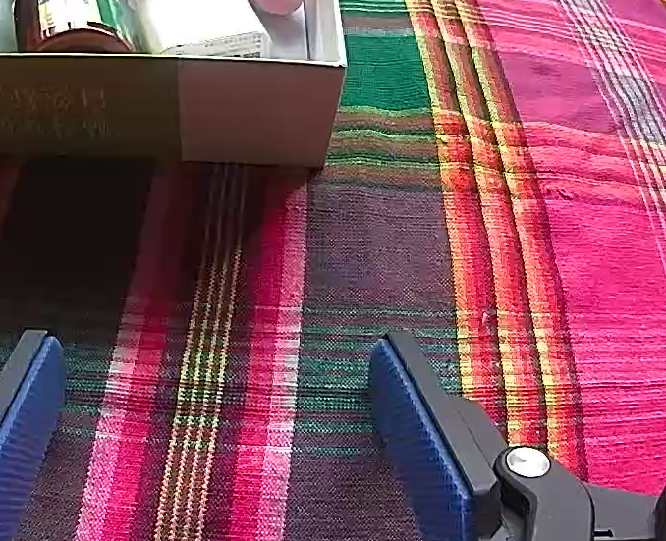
Which of these is closer to the viewer: the point at (x=96, y=294) or the point at (x=404, y=182)? Answer in JSON.
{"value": "point at (x=96, y=294)"}

What's the camera's distance to the point at (x=596, y=258)? Use cm. Answer in JSON.
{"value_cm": 15.7}

Okay, the point at (x=527, y=127) versus the point at (x=295, y=146): which one's closer to the camera? Answer in JSON.
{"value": "point at (x=295, y=146)"}

For this image, is the point at (x=633, y=31) less than 30 cm away from the camera? Answer in JSON.
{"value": true}

Tell me the distance from the camera to the point at (x=365, y=365). Use cm. Answer in JSON.
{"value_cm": 13.1}

Straight-line distance, the point at (x=404, y=182) to the point at (x=527, y=127)? Use cm. Answer in JSON.
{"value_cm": 5.1}

